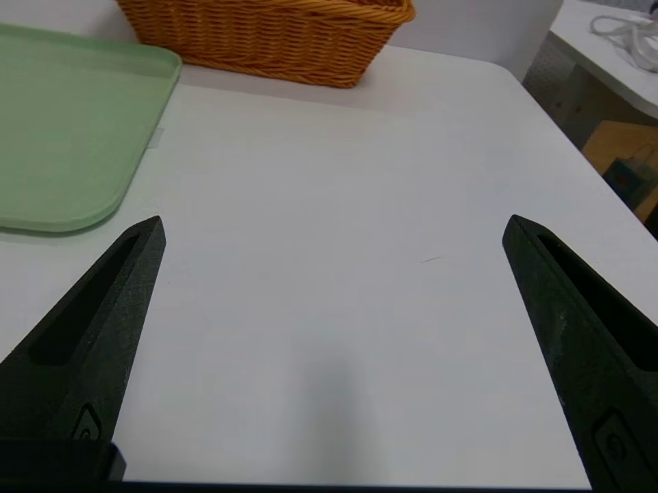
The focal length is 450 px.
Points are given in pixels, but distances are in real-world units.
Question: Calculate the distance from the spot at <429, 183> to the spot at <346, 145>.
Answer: 8 centimetres

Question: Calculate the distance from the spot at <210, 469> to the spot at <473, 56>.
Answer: 61 centimetres

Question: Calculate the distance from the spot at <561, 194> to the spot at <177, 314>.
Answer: 33 centimetres

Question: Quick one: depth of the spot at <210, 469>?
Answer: 17 centimetres

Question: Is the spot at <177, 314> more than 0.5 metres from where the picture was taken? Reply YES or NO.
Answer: NO

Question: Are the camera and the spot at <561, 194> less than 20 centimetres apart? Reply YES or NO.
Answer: NO

